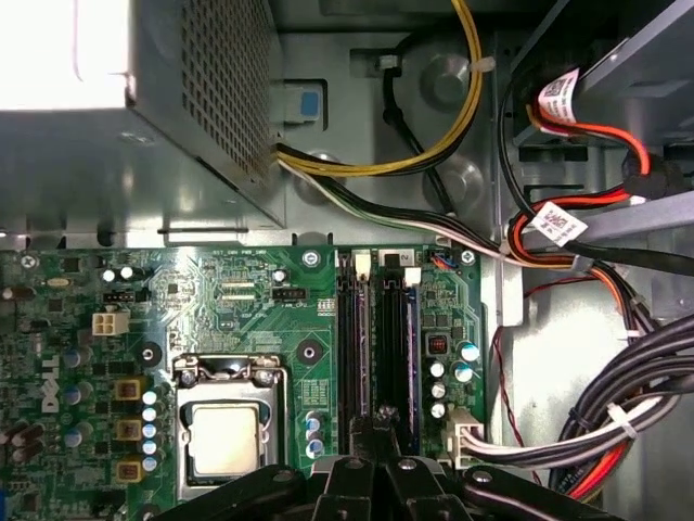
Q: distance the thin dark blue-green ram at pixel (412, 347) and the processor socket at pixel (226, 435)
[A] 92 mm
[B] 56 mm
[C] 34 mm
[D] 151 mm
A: [A]
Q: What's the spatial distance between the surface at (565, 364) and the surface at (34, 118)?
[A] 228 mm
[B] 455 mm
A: [A]
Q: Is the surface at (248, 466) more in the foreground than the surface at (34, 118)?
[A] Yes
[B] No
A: [B]
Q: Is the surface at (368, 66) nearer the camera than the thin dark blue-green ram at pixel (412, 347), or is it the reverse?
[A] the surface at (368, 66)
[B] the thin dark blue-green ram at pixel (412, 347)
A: [B]
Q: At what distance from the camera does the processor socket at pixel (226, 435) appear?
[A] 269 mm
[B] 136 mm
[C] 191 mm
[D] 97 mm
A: [C]
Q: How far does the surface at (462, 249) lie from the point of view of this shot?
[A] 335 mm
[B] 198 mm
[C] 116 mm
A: [B]
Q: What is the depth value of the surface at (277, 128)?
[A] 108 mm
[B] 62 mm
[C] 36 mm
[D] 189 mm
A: [D]
